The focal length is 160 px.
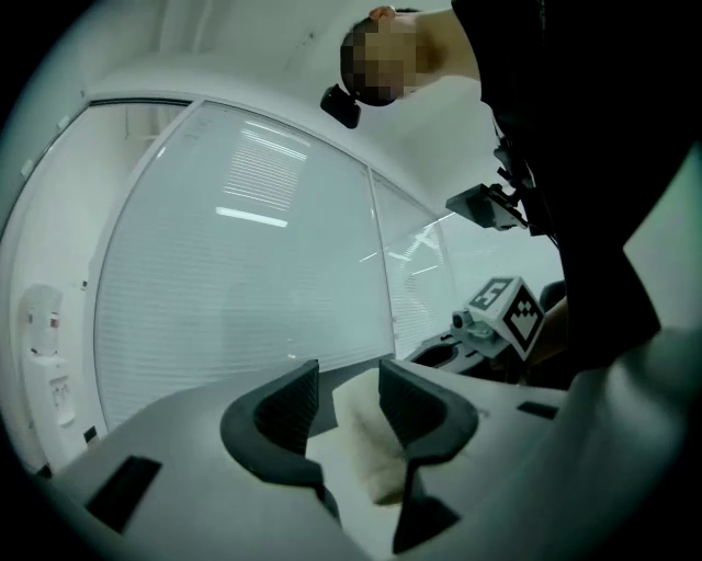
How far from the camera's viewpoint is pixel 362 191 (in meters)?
0.74

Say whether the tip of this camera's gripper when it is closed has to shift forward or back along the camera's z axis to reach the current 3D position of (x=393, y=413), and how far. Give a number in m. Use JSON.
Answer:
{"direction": "back", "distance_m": 0.030}

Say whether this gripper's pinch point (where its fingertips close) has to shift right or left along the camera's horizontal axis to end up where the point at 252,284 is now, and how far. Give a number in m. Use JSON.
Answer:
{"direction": "left", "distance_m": 0.263}

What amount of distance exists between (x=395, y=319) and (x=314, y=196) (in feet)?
2.01

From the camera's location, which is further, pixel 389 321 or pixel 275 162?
pixel 389 321

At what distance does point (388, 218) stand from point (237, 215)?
2.273 ft

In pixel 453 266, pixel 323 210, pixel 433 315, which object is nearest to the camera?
pixel 323 210

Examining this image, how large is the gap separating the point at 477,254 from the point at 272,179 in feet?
5.10

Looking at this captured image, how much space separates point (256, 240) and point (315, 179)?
1.150ft

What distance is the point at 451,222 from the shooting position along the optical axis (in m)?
1.36

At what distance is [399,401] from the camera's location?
0.246ft

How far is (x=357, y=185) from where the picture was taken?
2.376 feet

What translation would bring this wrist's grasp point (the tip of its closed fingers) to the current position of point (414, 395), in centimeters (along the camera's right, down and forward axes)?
(2.1, -0.1, -4.6)

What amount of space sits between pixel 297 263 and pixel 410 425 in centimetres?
48.0

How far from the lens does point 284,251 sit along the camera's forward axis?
1.530 ft

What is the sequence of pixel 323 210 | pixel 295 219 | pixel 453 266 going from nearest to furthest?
pixel 295 219 → pixel 323 210 → pixel 453 266

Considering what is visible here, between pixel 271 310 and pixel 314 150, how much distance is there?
673mm

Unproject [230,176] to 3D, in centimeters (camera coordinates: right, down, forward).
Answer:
(-35.9, -31.4, 38.4)

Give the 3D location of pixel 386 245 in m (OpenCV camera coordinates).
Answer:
(0.173, -0.169, 0.771)

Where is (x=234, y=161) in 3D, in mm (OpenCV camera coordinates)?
(-368, -380, 392)

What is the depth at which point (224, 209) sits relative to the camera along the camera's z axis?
1.209ft

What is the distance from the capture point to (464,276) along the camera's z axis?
1.28 meters

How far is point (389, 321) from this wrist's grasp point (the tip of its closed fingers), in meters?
0.62

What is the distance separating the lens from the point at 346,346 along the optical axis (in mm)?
541

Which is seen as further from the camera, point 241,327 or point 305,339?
point 305,339

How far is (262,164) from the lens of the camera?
45.1 cm

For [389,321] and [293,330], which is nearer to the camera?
[293,330]
